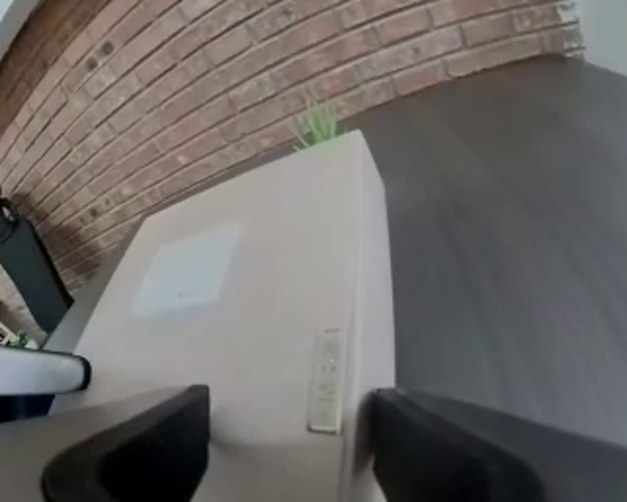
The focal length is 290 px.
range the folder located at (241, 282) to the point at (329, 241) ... 4.4 cm.
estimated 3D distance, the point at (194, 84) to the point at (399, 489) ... 78.0 cm.
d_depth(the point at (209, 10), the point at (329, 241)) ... 38.0 cm.
